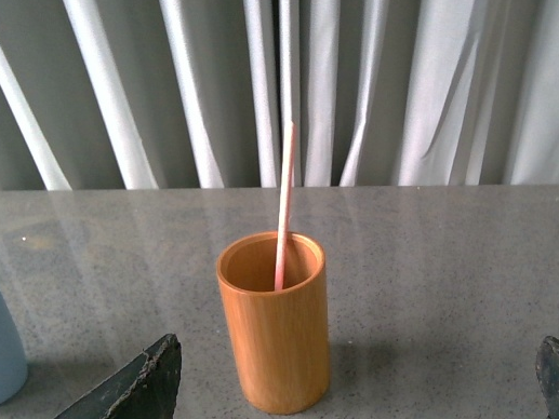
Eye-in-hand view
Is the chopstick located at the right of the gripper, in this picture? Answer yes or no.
no

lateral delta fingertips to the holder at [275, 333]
Looks like 4.2 cm left.

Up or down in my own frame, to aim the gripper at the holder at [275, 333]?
Move the gripper down.

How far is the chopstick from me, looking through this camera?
34.0 cm from the camera.

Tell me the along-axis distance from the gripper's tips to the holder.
Approx. 15.8 cm.

